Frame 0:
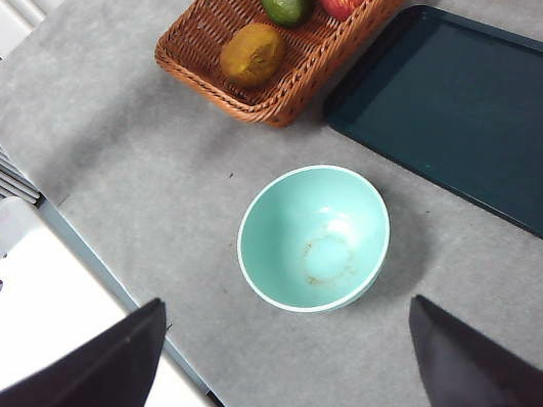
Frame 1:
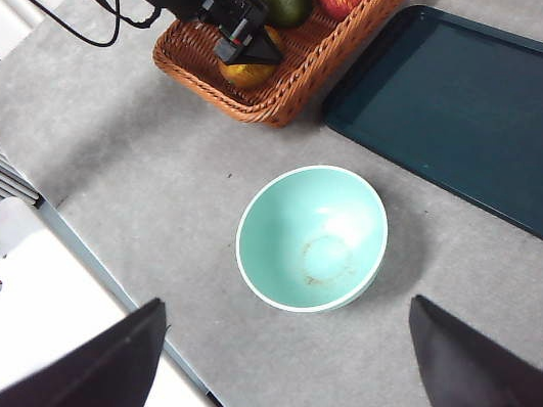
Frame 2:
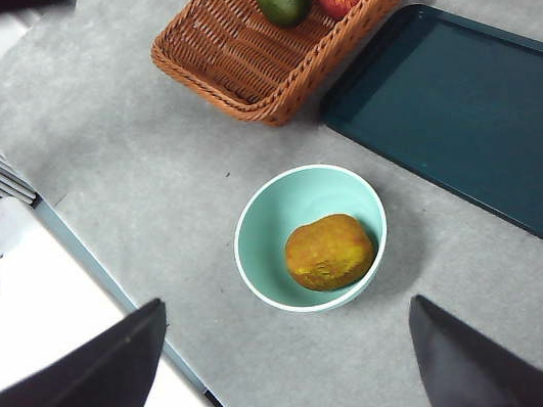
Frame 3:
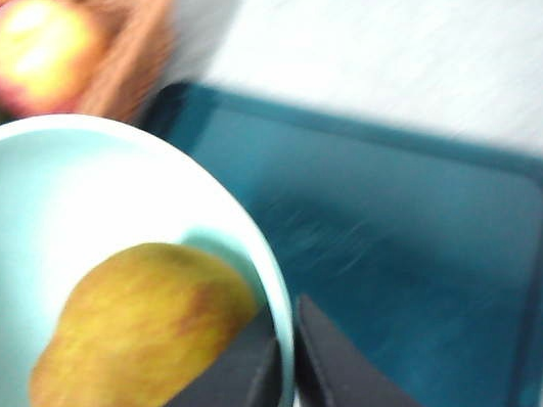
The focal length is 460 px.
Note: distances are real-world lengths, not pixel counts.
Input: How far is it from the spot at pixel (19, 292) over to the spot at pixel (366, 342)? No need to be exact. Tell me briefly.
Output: 17 cm
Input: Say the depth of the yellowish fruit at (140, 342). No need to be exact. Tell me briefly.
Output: Depth: 11 cm.
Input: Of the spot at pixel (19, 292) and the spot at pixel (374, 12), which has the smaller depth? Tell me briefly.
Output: The spot at pixel (19, 292) is the nearer one.
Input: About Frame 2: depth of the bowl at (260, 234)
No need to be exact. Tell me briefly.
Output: I'd estimate 39 cm.
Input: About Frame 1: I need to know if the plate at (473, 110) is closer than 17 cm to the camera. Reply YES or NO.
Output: NO
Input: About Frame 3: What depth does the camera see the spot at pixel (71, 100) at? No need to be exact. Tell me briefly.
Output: 27 cm from the camera.
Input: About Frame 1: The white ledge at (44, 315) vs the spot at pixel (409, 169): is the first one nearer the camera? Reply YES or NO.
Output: NO
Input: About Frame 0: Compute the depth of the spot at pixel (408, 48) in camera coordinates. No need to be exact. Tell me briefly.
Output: That's 46 cm.
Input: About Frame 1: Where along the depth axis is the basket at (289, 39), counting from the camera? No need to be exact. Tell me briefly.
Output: Somewhere near 51 cm.
